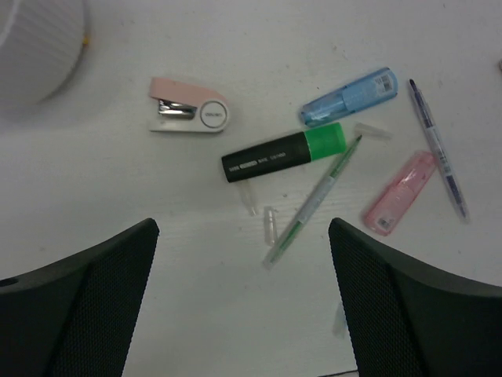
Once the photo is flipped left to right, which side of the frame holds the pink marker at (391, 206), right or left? Left.
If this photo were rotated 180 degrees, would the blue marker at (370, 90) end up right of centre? No.
